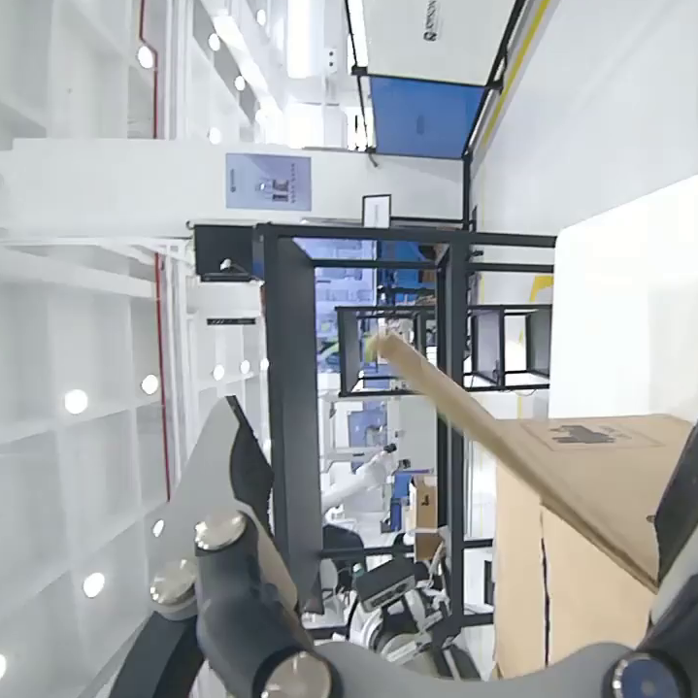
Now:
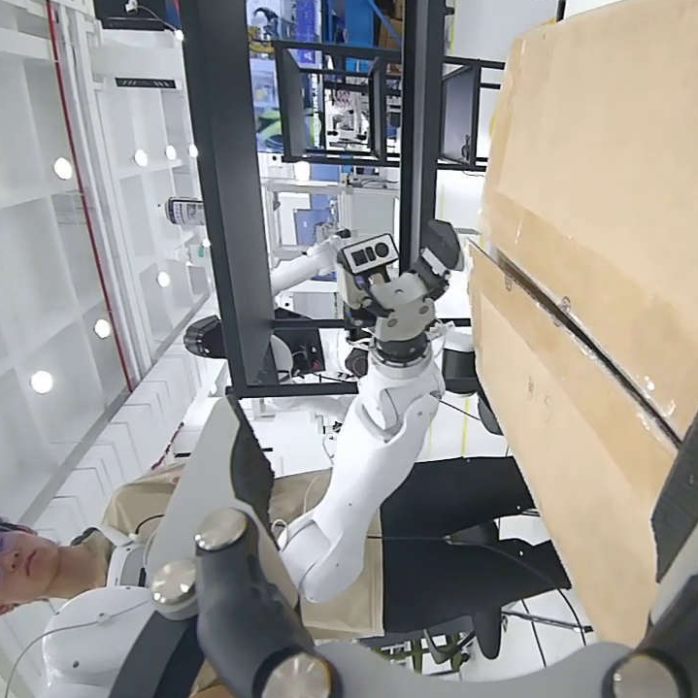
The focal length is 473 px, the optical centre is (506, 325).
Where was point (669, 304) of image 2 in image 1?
out of view
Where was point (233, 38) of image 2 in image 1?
[304, 328]
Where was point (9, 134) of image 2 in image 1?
[108, 358]
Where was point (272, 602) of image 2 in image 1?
on the gripper
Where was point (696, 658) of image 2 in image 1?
on the gripper
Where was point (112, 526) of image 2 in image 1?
out of view
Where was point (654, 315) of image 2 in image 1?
out of view
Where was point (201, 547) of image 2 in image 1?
on the gripper
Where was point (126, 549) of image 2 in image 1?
out of view
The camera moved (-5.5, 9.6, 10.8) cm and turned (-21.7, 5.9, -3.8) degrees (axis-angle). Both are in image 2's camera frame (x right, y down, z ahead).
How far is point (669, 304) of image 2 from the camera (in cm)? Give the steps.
Same point in image 1: out of view, so can't triangulate
Estimated depth ≈ 13.0 cm
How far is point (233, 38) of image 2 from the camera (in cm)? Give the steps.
Same point in image 1: (304, 328)
Lens distortion: too large to triangulate
Estimated depth ≈ 75.0 cm
